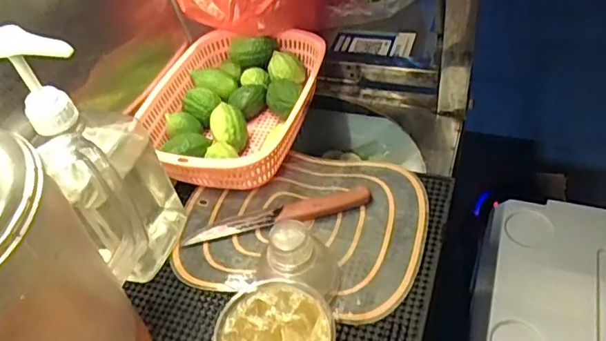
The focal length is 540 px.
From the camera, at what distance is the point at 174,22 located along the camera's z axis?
75.6cm

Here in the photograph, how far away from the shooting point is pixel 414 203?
634 millimetres

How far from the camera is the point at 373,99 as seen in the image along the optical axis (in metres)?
0.78

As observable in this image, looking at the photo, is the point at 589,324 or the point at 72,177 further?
the point at 589,324

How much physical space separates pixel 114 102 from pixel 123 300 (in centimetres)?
26.7

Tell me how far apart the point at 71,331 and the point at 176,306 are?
0.496 ft

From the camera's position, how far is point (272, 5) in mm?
742

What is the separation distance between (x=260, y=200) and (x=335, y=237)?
0.11m

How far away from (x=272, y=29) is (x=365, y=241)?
0.35 metres

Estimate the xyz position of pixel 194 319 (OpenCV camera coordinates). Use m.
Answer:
(-0.115, 0.159, 0.576)

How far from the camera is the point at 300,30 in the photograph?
78.0 centimetres

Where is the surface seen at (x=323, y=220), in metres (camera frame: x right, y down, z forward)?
(0.024, 0.058, 0.630)

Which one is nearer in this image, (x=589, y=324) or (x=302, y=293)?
(x=302, y=293)

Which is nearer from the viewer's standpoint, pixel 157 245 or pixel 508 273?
pixel 157 245

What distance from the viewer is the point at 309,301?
0.45 meters

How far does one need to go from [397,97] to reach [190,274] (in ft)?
1.26

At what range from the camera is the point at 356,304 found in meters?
0.56

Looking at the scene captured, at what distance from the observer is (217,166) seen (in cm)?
61.7

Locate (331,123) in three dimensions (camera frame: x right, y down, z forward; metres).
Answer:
(0.045, -0.073, 0.852)

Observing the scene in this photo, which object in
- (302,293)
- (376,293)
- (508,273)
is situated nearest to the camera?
(302,293)

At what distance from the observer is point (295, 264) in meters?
0.52

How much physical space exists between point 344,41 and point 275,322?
0.56 metres

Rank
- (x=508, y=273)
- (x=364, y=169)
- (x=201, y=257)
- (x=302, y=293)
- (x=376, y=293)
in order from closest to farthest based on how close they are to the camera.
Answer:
(x=302, y=293) → (x=376, y=293) → (x=201, y=257) → (x=364, y=169) → (x=508, y=273)
